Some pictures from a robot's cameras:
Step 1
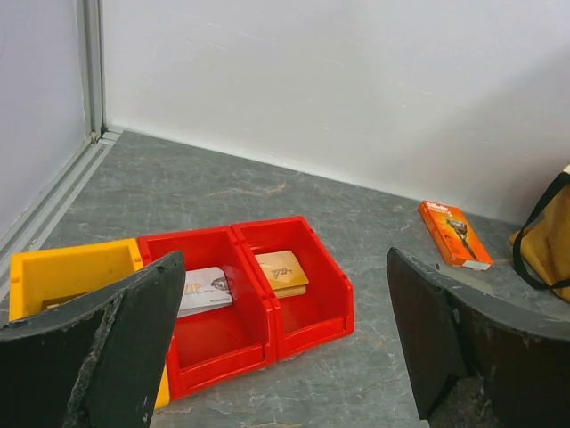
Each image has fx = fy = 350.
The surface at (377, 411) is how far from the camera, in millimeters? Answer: roughly 423 millimeters
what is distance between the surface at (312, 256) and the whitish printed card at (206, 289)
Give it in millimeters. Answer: roughly 158 millimeters
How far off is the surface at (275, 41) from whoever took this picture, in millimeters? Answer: roughly 645 millimeters
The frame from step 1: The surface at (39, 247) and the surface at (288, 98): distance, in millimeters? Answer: roughly 501 millimeters
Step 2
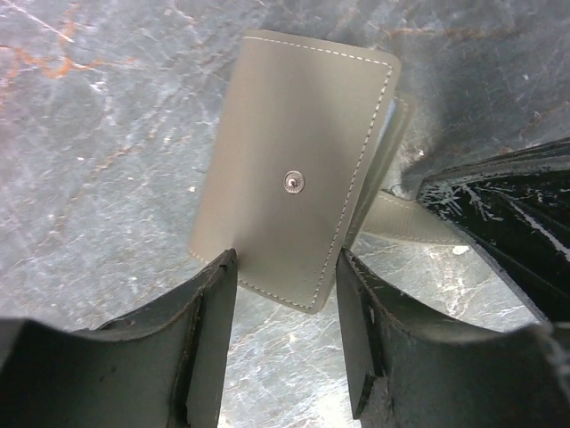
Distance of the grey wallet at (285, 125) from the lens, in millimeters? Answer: roughly 136 millimeters
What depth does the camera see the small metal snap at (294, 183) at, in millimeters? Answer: roughly 139 millimeters
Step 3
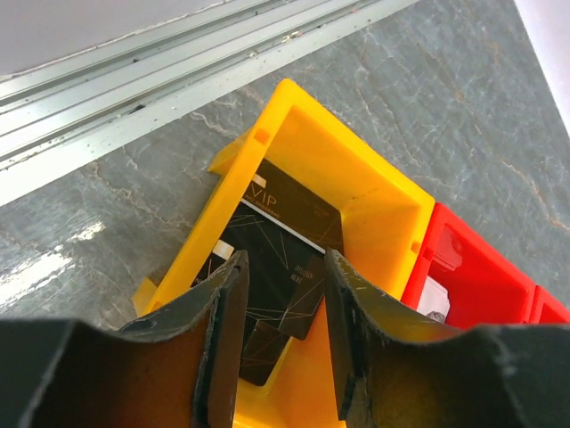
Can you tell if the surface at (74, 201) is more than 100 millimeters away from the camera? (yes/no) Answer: yes
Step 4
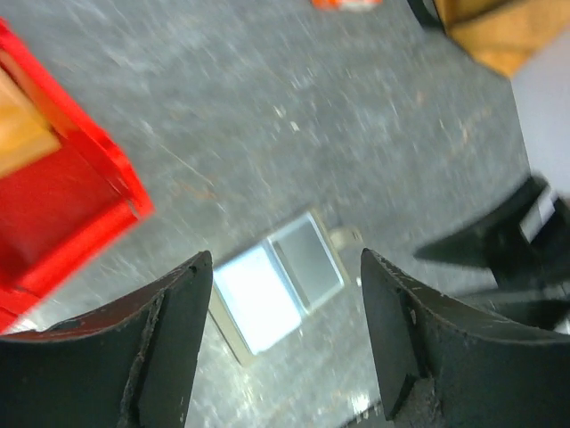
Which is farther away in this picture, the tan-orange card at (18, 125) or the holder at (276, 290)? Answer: the holder
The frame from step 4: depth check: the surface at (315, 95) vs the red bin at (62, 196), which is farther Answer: the surface at (315, 95)
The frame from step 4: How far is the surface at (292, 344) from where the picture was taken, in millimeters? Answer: roughly 382 millimeters
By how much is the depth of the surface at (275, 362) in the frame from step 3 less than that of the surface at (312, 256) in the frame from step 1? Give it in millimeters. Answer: 284 millimeters
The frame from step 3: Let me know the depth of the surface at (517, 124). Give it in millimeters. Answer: roughly 405 millimeters
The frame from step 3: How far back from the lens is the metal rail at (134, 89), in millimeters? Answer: roughly 224 millimeters
